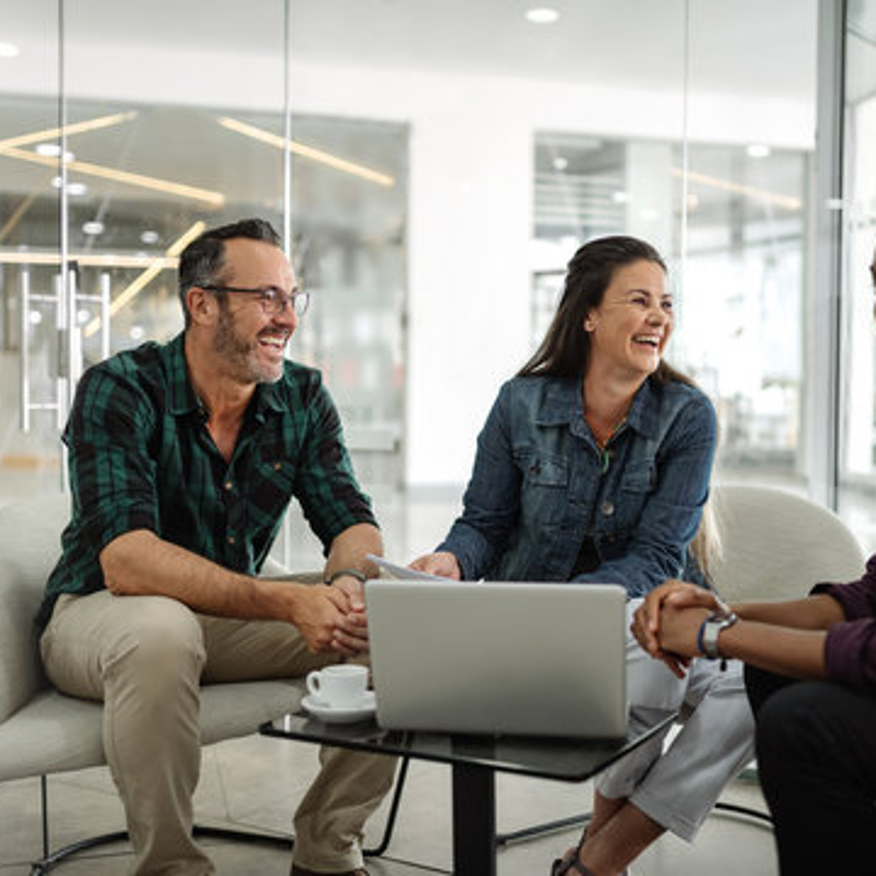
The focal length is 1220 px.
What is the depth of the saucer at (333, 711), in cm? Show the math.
Edges: (302, 710), (375, 707)
True size ≈ 10.1 cm
Size in the image = √((375 − 302)² + (710 − 707)²) = 73 px
Depth = focal length × true size ÷ size in the image = 1220 × 10.1 ÷ 73 = 168.8 cm
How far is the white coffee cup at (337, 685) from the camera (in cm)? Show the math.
Edges: (306, 689), (369, 681)
True size ≈ 9.0 cm
Size in the image = √((369 − 306)² + (689 − 681)²) = 64 px
Depth = focal length × true size ÷ size in the image = 1220 × 9.0 ÷ 64 = 171.6 cm
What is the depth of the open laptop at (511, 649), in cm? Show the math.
Edges: (369, 656), (626, 664)
True size ≈ 31.3 cm
Size in the image = √((626 − 369)² + (664 − 656)²) = 257 px
Depth = focal length × true size ÷ size in the image = 1220 × 31.3 ÷ 257 = 148.6 cm
